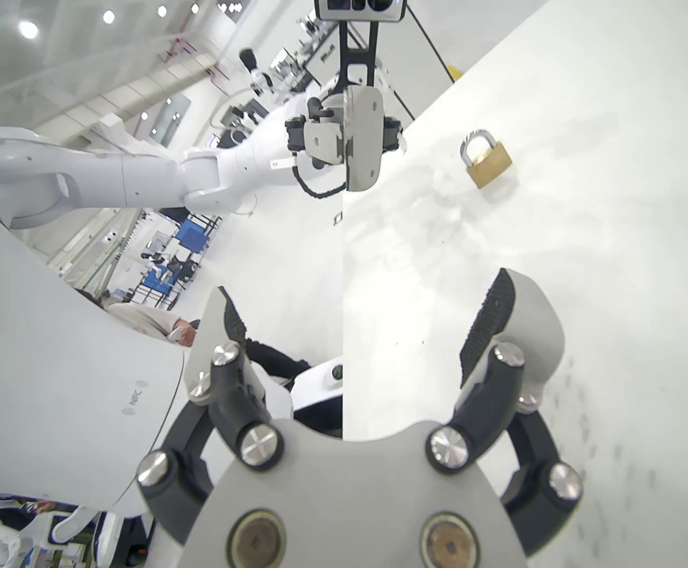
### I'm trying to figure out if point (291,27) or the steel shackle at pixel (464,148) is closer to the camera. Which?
steel shackle at pixel (464,148)

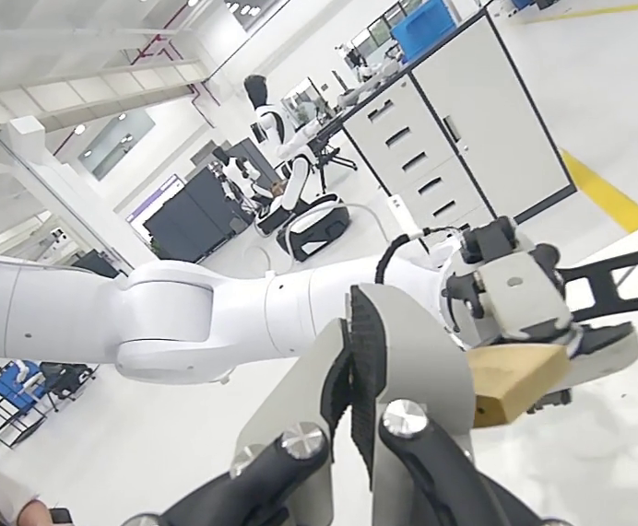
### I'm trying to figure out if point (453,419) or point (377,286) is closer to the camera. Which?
point (453,419)

